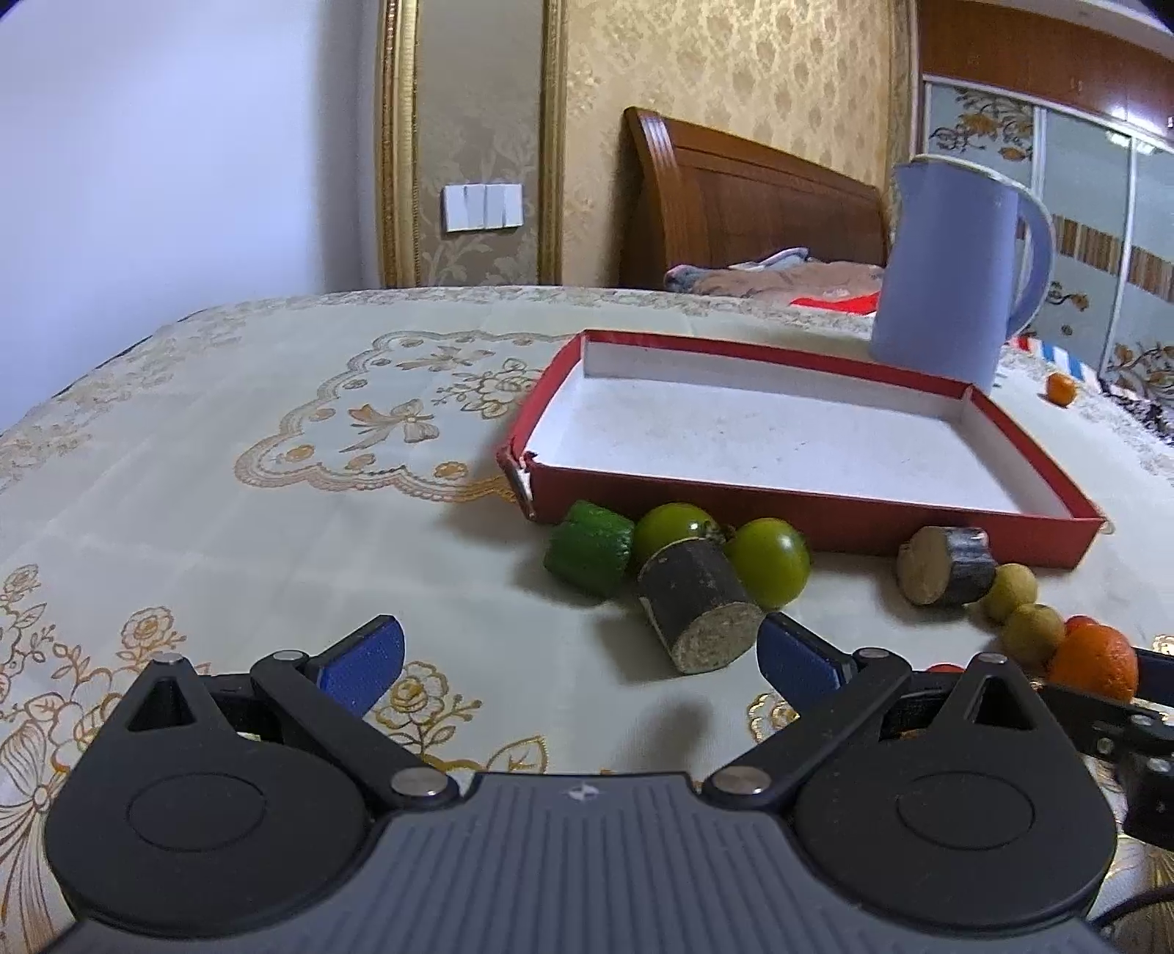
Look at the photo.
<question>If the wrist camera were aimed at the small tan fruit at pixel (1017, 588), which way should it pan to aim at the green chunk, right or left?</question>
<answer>Left</answer>
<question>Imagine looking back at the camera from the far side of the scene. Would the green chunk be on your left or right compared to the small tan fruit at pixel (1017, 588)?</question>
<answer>Right</answer>
